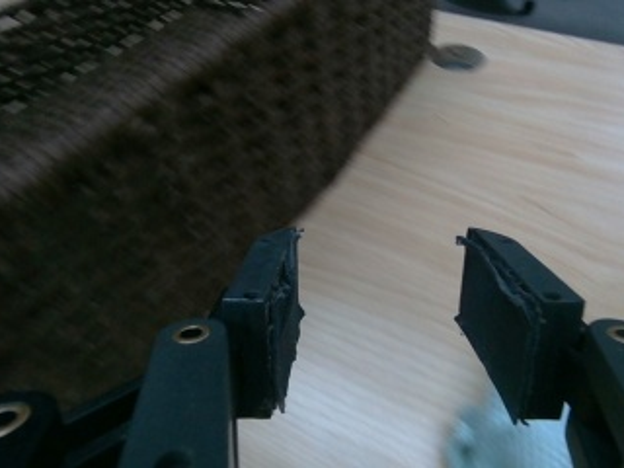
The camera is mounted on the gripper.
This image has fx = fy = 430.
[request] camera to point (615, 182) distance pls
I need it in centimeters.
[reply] 26.2 centimeters
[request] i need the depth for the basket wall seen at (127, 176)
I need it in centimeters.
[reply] 14.9 centimeters
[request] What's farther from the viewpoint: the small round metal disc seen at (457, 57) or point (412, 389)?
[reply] the small round metal disc seen at (457, 57)
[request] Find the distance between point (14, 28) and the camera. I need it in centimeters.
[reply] 32.2 centimeters
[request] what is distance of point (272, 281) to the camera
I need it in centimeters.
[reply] 7.9 centimeters
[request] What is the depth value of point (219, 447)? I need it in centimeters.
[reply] 4.7 centimeters
